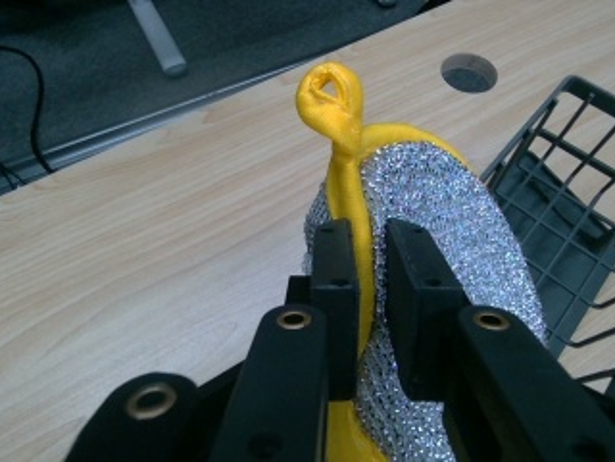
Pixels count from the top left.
Could you estimate how far the spot at 510,60 is from the camera in mm? Tell me briefly.
=> Depth: 366 mm.
Could you estimate how far the spot at 35,308 is from the camera in mm? Tell me briefly.
=> Depth: 272 mm.
Could you estimate how far the spot at 483,72 is from the camera in mm? Tell me briefly.
=> Depth: 373 mm.
Could you estimate how far the spot at 281,153 is from the camera in mm? Tell me briefly.
=> Depth: 325 mm.
